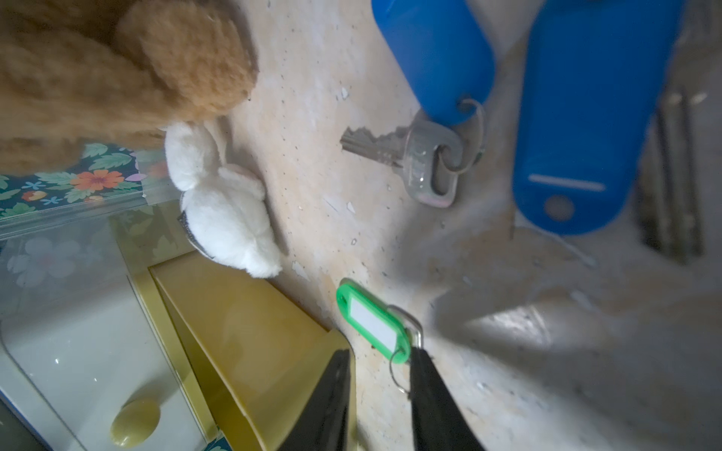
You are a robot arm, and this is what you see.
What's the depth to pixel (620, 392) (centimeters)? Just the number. 6.5
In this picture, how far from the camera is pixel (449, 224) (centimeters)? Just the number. 8.3
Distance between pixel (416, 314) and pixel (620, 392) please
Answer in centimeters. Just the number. 6.1
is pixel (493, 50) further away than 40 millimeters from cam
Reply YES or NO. YES
